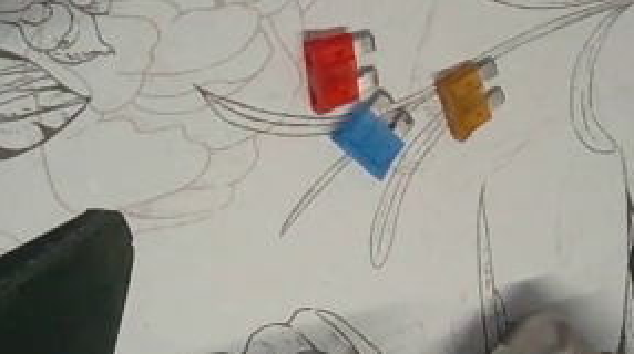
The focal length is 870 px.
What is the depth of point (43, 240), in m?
0.127
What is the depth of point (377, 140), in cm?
23.2
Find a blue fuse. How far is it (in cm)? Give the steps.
Location: (366, 133)
Edge pixels: (354, 157), (395, 111)
Apparent size = sqrt((395 - 354)^2 + (157 - 111)^2) = 62 px
True size ≈ 1.7 cm
Depth = focal length * true size / apparent size = 870 * 1.7 / 62 = 23.9 cm
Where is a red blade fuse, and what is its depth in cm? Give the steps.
Location: (331, 49)
Edge pixels: (337, 29), (345, 104)
Apparent size = sqrt((345 - 337)^2 + (104 - 29)^2) = 75 px
True size ≈ 1.9 cm
Depth = focal length * true size / apparent size = 870 * 1.9 / 75 = 22.0 cm
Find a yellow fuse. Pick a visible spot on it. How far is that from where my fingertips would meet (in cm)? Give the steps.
Where the fingertips would meet: pixel (352, 229), depth ≈ 15.0 cm
Yellow fuse: pixel (464, 94), depth ≈ 24.1 cm
Forward = object depth - fingertip depth = 24.1 - 15.0 = 9.1 cm
Right of the fingertips ≈ 2.7 cm
Down from the fingertips ≈ -2.6 cm
Distance = sqrt(forward^2 + right^2 + down^2) = sqrt(9.1^2 + 2.7^2 + (-2.6)^2) = 9.8 cm
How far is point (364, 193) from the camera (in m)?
0.240
